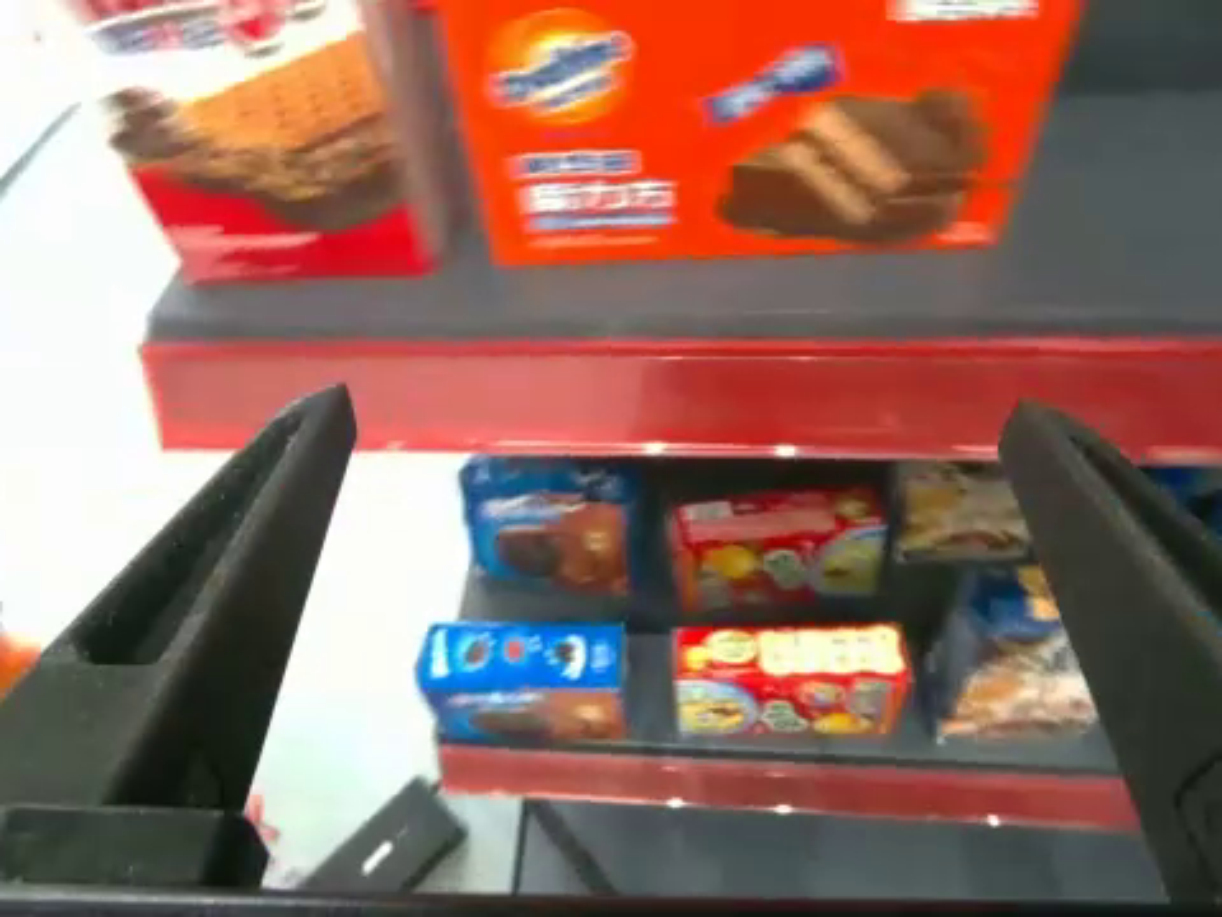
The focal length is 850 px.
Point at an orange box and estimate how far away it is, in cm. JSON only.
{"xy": [752, 128], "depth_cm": 24.5}
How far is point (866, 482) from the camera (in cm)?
57.3
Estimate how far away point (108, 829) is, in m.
0.065
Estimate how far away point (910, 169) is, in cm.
25.3
